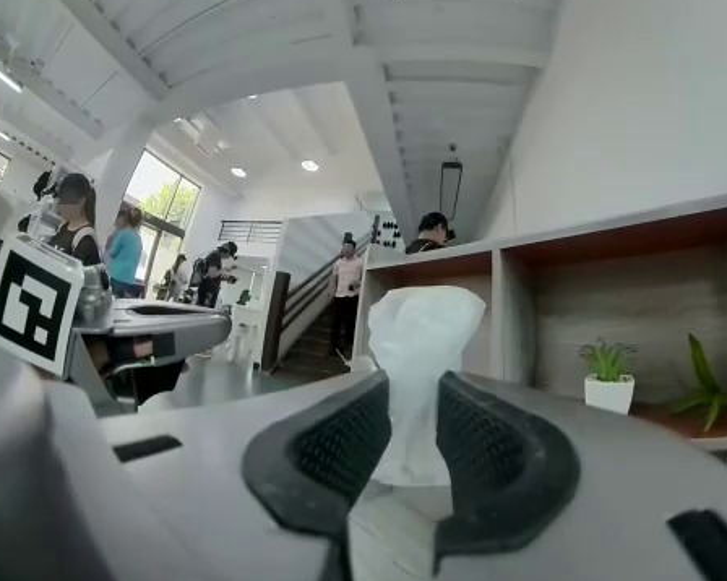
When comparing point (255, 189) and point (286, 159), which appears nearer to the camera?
point (286, 159)

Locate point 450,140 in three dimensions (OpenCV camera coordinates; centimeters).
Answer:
(77.5, -140.8, 192.3)

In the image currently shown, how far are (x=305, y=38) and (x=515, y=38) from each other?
54.66 inches

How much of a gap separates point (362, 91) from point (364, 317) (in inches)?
67.18

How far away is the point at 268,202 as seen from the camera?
839.2cm

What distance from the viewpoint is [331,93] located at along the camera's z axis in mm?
4168

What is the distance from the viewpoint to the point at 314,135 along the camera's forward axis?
561.9 cm

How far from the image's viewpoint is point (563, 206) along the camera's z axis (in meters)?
0.893

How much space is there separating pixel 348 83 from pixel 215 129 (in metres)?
6.534

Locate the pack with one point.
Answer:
(422,343)

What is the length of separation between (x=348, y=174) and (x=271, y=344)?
5.849 meters

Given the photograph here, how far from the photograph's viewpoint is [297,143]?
236.66 inches

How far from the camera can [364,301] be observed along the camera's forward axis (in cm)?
52.5

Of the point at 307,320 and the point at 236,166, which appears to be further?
the point at 236,166

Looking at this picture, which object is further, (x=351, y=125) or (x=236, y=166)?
(x=236, y=166)

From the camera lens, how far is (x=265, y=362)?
10.156 feet

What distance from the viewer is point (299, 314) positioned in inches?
147.97

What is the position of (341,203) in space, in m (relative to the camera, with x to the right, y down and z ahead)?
(-0.791, -2.852, 7.890)
